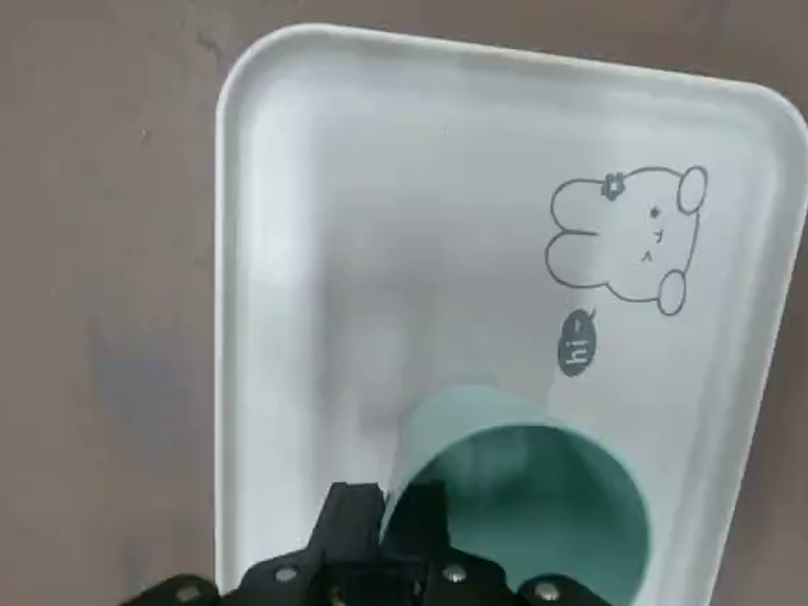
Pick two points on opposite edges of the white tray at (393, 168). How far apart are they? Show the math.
True span ≈ 22.7 cm
Edges: (217, 297), (766, 375)
Span in pixels = √((766 - 217)² + (375 - 297)²) = 555 px
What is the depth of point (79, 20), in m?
0.178
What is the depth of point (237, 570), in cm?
22.9
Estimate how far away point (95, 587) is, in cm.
22.6
